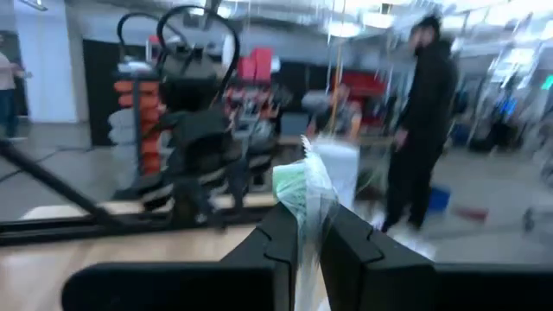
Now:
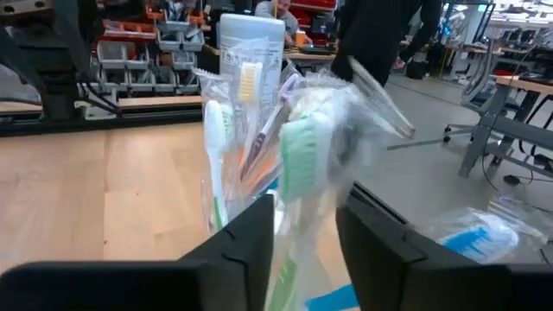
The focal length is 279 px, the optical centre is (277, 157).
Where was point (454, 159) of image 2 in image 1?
[542, 249]
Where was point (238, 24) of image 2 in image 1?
[324, 156]
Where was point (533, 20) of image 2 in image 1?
out of view
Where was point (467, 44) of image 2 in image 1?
[535, 122]
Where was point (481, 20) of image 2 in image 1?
[547, 97]
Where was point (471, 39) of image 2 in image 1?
[539, 116]
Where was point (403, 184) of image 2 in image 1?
hidden
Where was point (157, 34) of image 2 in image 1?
[232, 128]
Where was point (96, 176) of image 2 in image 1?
hidden
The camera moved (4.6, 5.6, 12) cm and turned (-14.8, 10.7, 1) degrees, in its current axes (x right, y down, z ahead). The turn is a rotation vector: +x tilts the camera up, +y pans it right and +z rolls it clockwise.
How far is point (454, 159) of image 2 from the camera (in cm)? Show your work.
In image 1: (542, 249)
Lens distortion: small
Corrected for the turn = (542, 249) rotated by (14.8, -10.7, -1) degrees = (449, 163)
Disparity in x = 449 - 454 = -5 px, too small to triangulate
Depth by eye: about 265.4 cm
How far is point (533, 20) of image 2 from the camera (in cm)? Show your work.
In image 1: out of view, so can't triangulate
Depth by eye: about 396.3 cm
